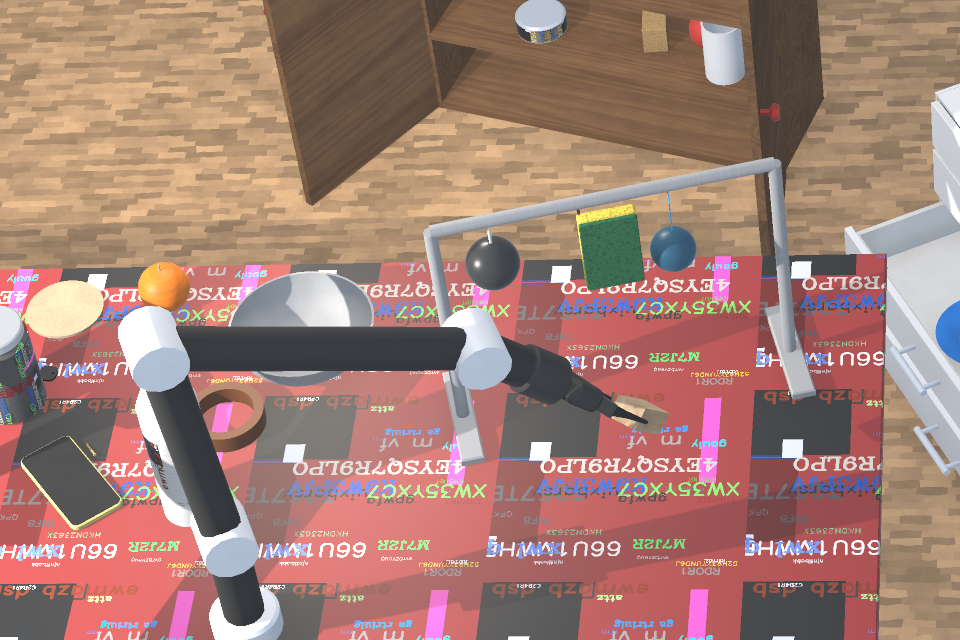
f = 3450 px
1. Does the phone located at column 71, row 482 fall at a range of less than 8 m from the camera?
yes
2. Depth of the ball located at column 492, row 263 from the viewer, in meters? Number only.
4.15
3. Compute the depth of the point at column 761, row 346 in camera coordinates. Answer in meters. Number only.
4.39
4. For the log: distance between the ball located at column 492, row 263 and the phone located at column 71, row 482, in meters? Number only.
0.63
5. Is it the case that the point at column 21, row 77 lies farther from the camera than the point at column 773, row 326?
yes
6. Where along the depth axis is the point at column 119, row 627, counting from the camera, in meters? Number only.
4.19
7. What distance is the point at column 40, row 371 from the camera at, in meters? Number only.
4.51
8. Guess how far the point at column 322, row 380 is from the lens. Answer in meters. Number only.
4.39
